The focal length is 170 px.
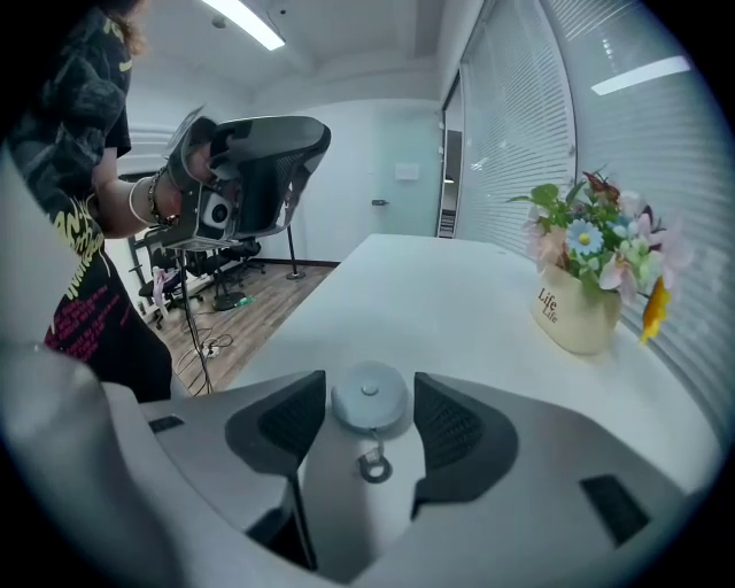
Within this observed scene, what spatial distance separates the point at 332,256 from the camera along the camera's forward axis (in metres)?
2.543

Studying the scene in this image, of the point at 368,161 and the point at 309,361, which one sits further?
the point at 368,161

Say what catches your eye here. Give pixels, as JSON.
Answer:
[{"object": "small round grey tape measure", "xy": [371, 402]}]

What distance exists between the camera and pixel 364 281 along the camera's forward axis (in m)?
0.295

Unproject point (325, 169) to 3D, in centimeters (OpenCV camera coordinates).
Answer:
(-58.2, -164.1, 203.9)

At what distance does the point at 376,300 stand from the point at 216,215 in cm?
20.9

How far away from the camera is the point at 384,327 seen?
0.612ft

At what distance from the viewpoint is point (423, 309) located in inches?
8.52

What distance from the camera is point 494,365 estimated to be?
12.4 centimetres

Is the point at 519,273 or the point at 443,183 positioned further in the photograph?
the point at 443,183

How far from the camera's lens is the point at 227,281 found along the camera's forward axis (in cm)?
215.9

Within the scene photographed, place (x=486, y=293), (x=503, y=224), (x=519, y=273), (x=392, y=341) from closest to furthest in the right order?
1. (x=392, y=341)
2. (x=486, y=293)
3. (x=519, y=273)
4. (x=503, y=224)

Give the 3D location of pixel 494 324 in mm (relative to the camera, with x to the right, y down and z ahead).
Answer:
(150, 41, 177)

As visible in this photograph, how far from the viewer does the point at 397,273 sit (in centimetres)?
32.7

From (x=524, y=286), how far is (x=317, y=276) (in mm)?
2337

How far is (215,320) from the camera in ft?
4.641

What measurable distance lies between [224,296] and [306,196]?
173.2 cm

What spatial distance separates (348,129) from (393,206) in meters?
1.220
